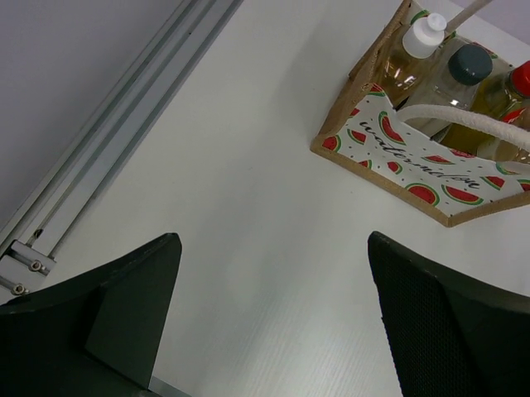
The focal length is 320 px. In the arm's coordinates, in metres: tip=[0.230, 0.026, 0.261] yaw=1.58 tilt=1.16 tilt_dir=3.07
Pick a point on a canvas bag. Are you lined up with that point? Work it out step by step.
Canvas bag: at (451, 185)
Spot straight below the gripper: (237, 271)
Error right in the image ~ 0.237 m
Error up in the image ~ 0.093 m
Image right, in the arm's axes = (cos(yaw), sin(yaw)) = (cos(1.58), sin(1.58)) = (-0.009, 1.000)
Image up, in the arm's axes = (-sin(yaw), cos(yaw)) = (-1.000, -0.009)
Move = error right * image right + error up * image up = 0.237 * (-0.009, 1.000) + 0.093 * (-1.000, -0.009) = (-0.095, 0.236) m
Goal = tip + move = (0.230, 0.026) + (-0.095, 0.236) = (0.135, 0.262) m
Length of the move = sqrt((-0.095)**2 + 0.236**2) = 0.254 m
Lined up (within 0.02 m)? 0.254 >= 0.02, so no
